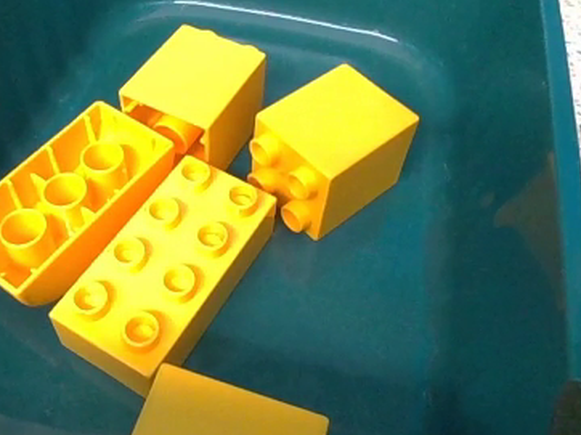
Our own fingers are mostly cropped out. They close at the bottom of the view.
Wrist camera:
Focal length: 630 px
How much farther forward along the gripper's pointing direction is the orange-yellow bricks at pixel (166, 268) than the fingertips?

Approximately 0.069 meters.

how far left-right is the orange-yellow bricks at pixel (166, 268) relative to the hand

0.020 meters left, more or less.

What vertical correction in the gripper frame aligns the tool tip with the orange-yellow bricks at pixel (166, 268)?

It's 0.020 meters down.

